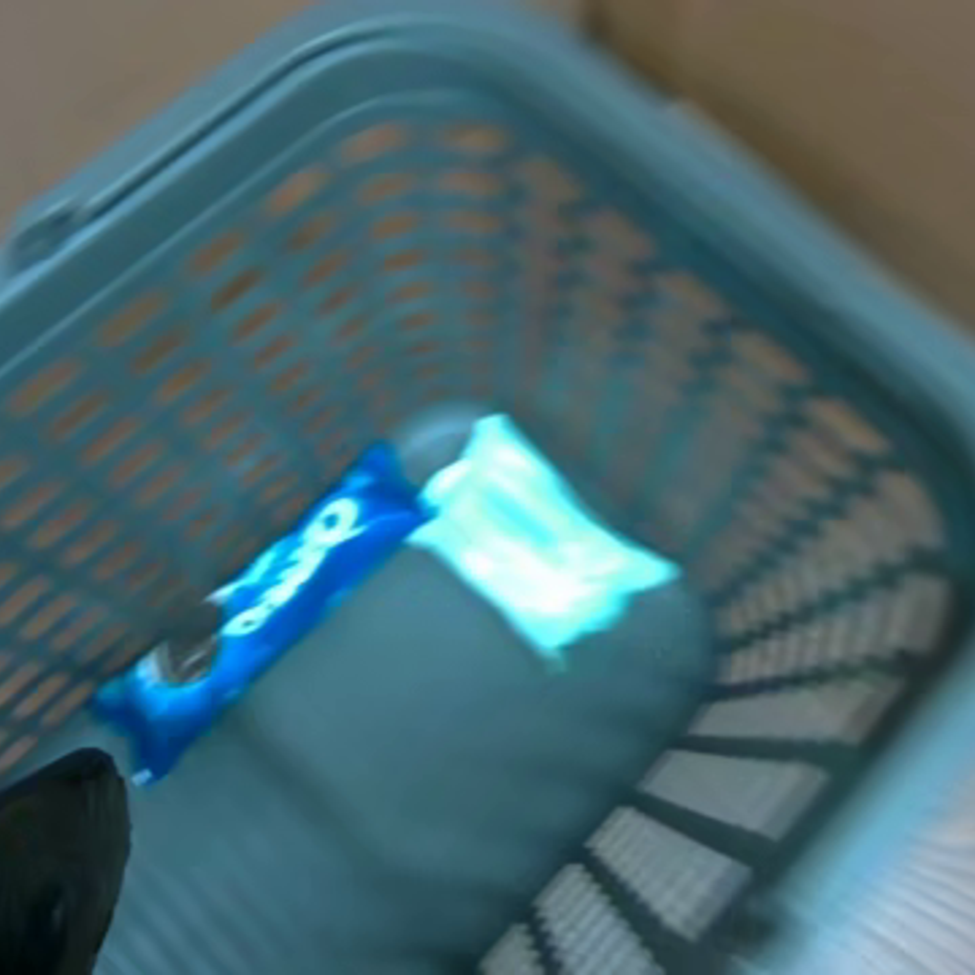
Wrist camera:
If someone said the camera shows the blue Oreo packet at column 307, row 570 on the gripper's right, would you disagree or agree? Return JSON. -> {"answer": "disagree"}
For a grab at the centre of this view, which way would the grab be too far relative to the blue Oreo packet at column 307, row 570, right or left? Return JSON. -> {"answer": "right"}
